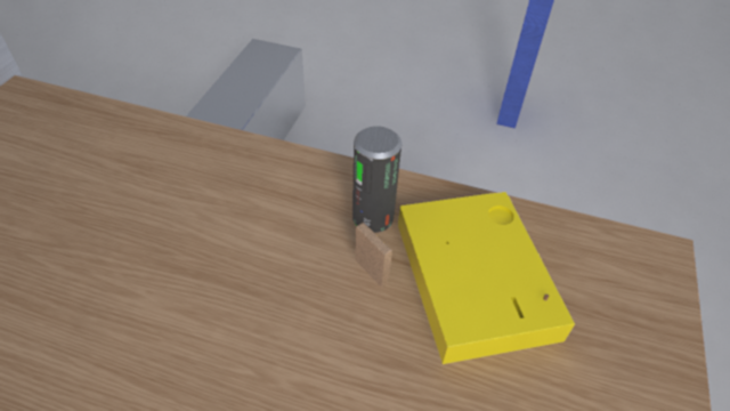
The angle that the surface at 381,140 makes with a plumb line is 90°.
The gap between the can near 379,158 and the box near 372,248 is 3.4 centimeters.
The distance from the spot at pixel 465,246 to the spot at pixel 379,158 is 14.6 centimeters.
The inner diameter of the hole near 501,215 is 3.1 centimeters.
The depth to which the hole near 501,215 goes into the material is 0.6 centimeters.
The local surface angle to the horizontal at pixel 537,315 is 0°.
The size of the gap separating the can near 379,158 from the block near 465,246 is 0.6 centimeters.
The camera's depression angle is 48°.
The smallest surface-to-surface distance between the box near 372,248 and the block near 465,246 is 3.2 centimeters.
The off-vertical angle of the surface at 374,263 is 0°.
